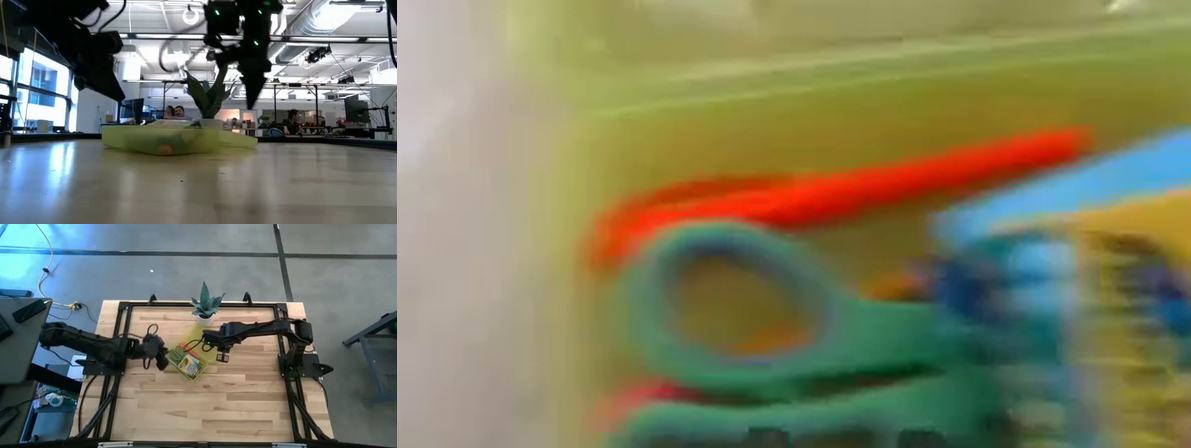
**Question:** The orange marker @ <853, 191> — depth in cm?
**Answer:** 23.9

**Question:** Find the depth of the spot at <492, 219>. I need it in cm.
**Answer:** 23.3

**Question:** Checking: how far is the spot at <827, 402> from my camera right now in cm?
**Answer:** 20.7

